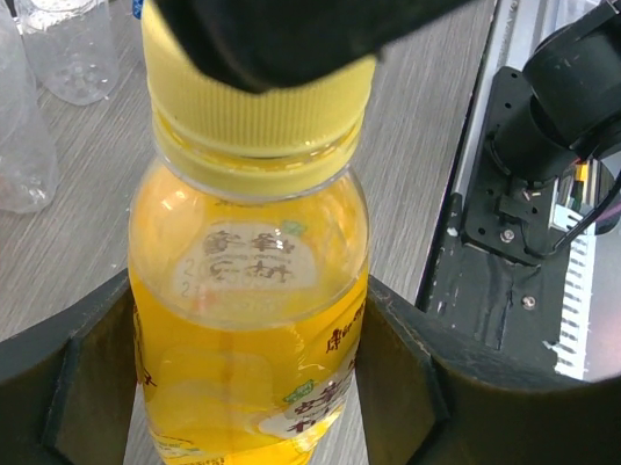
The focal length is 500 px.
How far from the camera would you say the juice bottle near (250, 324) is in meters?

0.094 meters

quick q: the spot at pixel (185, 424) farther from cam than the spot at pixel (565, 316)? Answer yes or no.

no

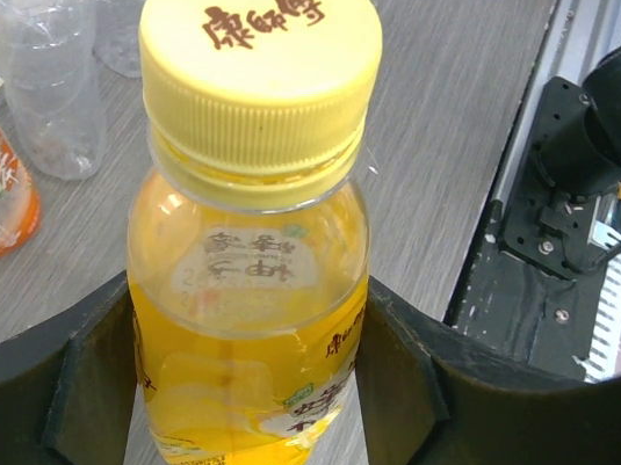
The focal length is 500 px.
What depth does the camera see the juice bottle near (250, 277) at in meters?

0.086 meters

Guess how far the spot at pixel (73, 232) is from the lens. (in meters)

0.335 meters

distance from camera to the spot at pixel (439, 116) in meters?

0.459 meters

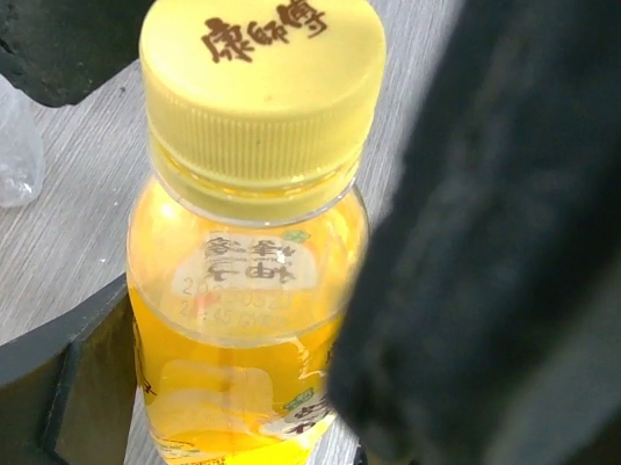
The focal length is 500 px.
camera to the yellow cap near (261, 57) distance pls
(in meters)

0.056 meters

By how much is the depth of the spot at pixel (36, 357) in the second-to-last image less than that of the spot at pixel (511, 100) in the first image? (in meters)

0.406 meters

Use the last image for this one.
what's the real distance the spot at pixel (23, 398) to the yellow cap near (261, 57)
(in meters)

0.055 meters

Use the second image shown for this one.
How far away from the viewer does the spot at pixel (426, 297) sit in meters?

0.393 meters

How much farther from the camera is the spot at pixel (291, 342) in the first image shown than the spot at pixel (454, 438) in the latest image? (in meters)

0.026 meters

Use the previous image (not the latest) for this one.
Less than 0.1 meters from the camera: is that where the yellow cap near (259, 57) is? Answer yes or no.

yes

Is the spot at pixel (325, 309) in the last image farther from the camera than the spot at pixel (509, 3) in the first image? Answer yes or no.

no

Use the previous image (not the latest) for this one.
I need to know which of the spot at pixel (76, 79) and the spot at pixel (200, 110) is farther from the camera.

the spot at pixel (76, 79)

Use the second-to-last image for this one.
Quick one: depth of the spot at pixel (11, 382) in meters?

0.065 meters

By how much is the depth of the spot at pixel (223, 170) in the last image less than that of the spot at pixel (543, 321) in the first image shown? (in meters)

0.348 meters

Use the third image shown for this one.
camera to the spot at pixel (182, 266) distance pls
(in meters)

0.085 meters

